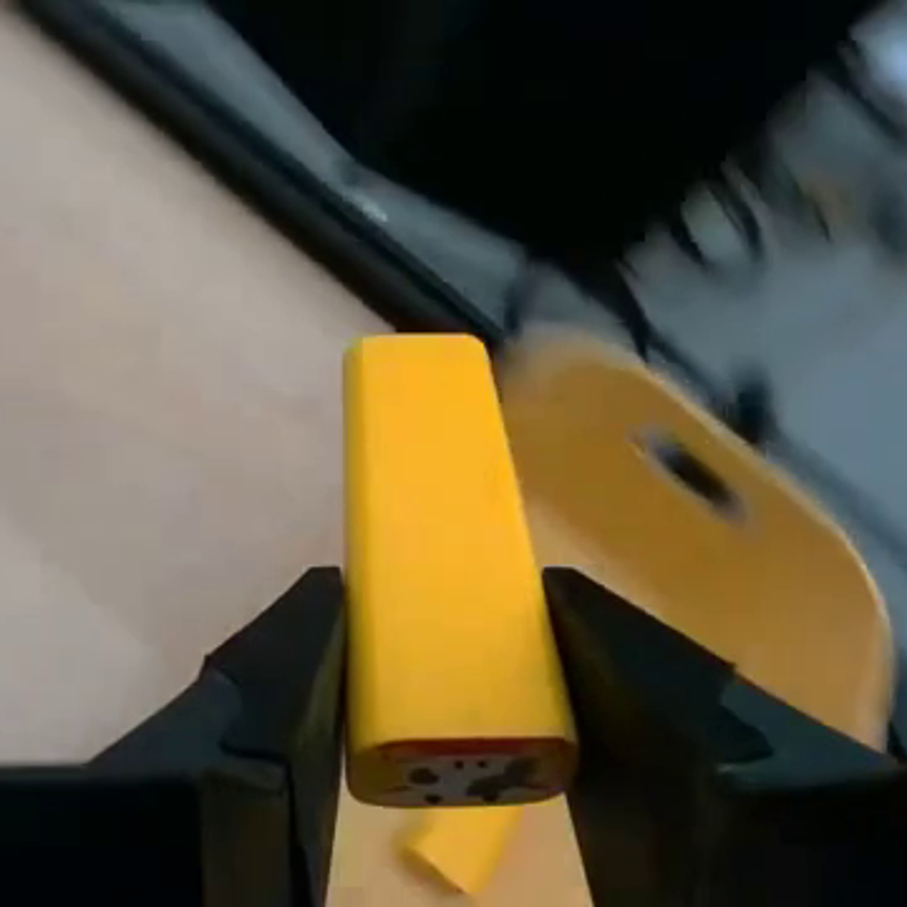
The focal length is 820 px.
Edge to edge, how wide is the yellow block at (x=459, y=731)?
23 mm
